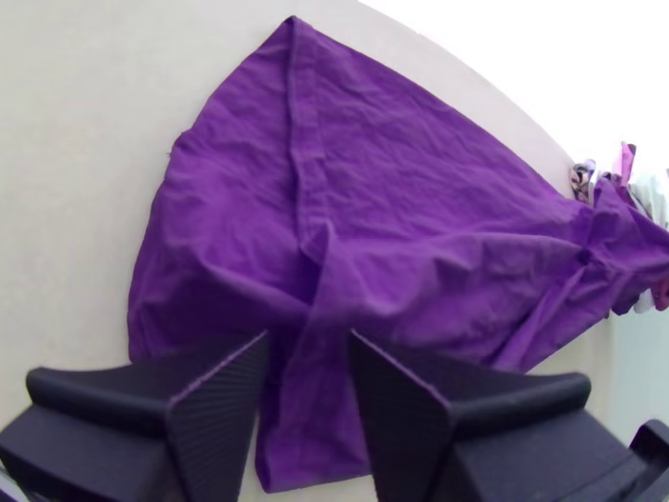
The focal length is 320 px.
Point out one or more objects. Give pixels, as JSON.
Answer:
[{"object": "straight seamed band", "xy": [307, 139]}]

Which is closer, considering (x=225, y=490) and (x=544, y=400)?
(x=544, y=400)

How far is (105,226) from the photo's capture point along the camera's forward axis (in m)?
0.136

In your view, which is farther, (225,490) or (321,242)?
(321,242)

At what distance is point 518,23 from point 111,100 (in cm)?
54.0

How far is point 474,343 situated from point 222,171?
0.212 metres

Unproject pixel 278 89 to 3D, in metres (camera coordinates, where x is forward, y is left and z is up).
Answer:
(0.200, 0.037, 0.112)

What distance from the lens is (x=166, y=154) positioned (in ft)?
0.524

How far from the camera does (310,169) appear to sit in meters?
0.195

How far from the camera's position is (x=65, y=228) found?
0.124 meters

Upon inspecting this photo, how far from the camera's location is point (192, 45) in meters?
0.179

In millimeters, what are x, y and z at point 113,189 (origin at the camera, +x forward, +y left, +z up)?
(141, 118, 34)

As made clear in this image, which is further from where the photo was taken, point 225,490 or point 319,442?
point 319,442

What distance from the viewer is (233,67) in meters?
0.192

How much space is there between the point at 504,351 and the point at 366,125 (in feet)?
0.712

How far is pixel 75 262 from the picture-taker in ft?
0.407

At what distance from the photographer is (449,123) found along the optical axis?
282 mm

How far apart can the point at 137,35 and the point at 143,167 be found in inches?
4.52
